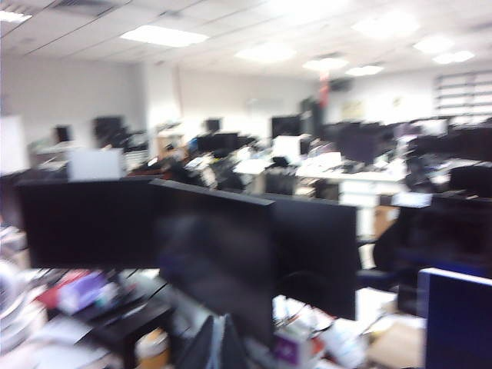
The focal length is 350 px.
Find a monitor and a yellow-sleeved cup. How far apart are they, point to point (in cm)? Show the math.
Monitor: pixel (313, 230), depth ~ 99.4 cm
Yellow-sleeved cup: pixel (152, 346), depth ~ 103.1 cm
Gap in the image plane ~ 57.9 cm
Depth gap = 103.1 - 99.4 = 3.7 cm
Total distance = sqrt(gap in the image plane**2 + depth gap**2) = sqrt(57.9**2 + 3.7**2) = 58.0 cm
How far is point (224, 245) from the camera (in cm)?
84.1
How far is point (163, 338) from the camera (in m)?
1.06
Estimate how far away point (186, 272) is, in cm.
100.8
